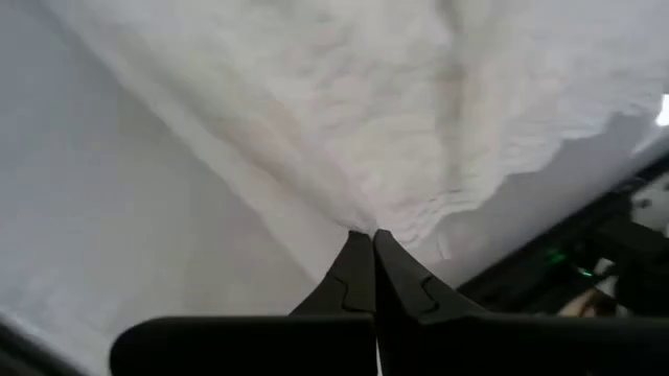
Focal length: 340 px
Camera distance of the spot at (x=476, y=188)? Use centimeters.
It's roughly 23.2 cm from the lens.
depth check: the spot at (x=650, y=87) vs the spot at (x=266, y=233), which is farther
Looks like the spot at (x=650, y=87).
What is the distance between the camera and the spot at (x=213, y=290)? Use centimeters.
19.7 cm, roughly.
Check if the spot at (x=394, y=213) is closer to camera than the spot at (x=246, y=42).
no
